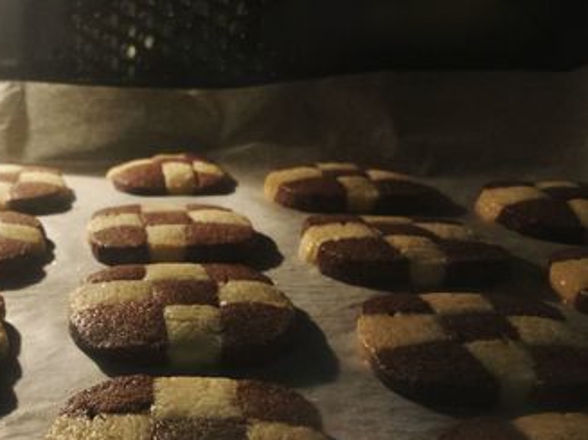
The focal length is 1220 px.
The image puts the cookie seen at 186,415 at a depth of 23 centimeters.
